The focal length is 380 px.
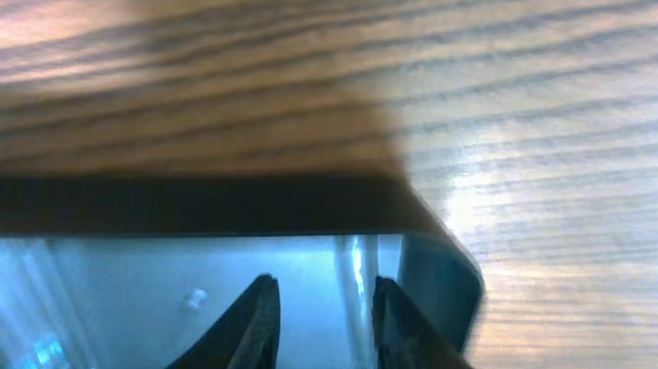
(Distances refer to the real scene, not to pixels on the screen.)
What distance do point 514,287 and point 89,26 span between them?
17.2 cm

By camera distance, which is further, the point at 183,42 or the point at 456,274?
the point at 456,274

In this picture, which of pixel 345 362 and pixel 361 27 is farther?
pixel 345 362

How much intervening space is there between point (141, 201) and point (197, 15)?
0.062 m

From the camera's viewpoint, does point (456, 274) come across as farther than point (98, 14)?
Yes

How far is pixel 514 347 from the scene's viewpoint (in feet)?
0.565

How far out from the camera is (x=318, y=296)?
148 mm

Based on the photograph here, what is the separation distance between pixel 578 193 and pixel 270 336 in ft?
0.385

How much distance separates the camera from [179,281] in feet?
0.469

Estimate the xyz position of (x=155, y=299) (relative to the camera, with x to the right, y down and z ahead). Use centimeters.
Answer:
(-6.9, 4.6, 14.8)

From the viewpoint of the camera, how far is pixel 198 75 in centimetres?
10.6

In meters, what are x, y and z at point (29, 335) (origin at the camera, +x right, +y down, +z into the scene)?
(-0.127, 0.064, 0.156)

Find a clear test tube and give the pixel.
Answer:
[355,264]

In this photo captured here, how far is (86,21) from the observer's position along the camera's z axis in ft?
0.323

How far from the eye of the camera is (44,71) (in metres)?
0.104

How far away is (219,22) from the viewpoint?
3.93 inches

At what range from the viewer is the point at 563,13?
0.102 meters

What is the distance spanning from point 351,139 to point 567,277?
107 mm
